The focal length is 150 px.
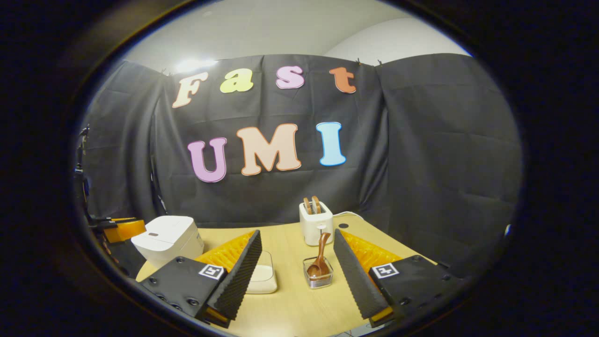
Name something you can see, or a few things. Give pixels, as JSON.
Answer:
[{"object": "wall", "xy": [194, 65]}]

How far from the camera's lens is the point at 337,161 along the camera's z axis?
92.5cm

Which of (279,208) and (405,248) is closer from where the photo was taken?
(405,248)

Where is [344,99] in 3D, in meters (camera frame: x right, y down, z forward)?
(0.316, -0.575, 0.898)

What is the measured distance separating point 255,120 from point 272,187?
0.467 m

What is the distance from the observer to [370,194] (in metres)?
0.982

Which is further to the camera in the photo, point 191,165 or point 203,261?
point 191,165

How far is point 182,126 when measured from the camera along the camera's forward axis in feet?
2.377

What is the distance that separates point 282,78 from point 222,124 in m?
0.519

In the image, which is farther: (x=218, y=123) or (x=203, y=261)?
(x=218, y=123)

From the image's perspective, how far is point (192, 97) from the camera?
707mm

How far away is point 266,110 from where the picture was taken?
32.43 inches

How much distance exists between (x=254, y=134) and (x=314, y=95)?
0.488 m

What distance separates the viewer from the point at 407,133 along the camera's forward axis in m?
0.783

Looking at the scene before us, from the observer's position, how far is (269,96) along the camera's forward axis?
815mm

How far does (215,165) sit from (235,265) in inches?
34.78

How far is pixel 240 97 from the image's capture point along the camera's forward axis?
779mm

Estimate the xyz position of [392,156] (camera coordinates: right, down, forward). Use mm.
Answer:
(688, -131, 935)
